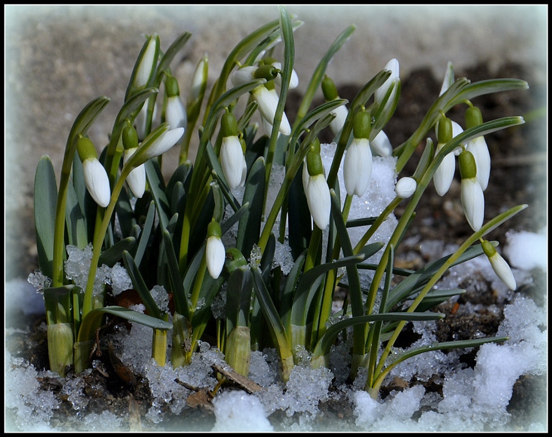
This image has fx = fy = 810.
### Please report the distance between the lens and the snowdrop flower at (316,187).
26.1 centimeters

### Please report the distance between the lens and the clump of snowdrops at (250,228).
29.7 centimeters

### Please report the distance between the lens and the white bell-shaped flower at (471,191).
26.4 centimeters

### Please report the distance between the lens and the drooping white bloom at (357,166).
25.9 centimeters

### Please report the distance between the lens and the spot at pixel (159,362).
30.1 centimeters

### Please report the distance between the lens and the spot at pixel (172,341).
30.1 centimeters

